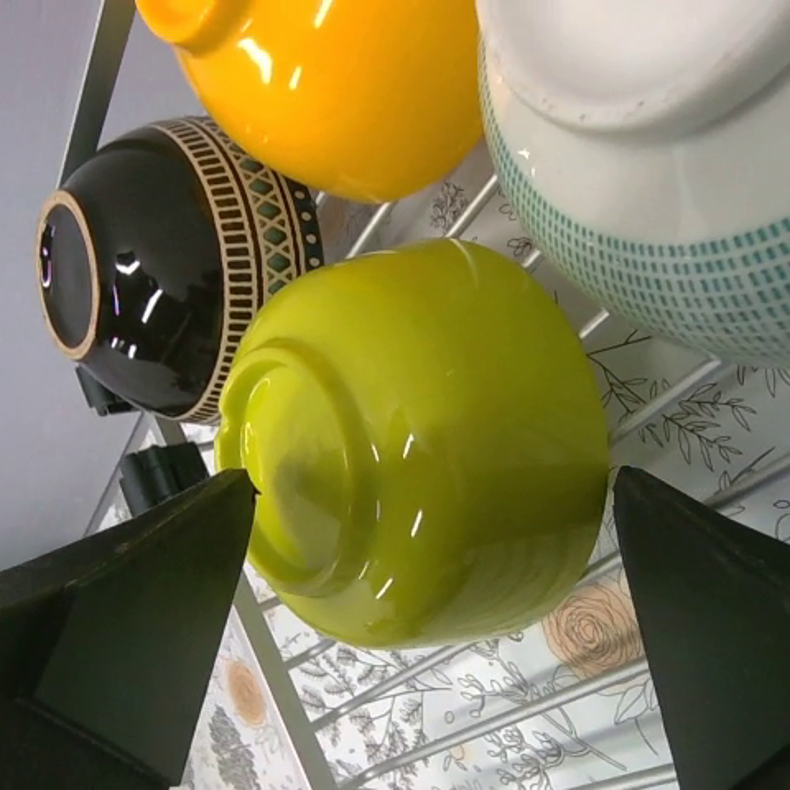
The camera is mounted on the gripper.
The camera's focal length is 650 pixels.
| distance camera to the white patterned bowl located at (739, 168) | 3 in |
| the white patterned bowl located at (739, 168) side relative to gripper (left/right) | Right |
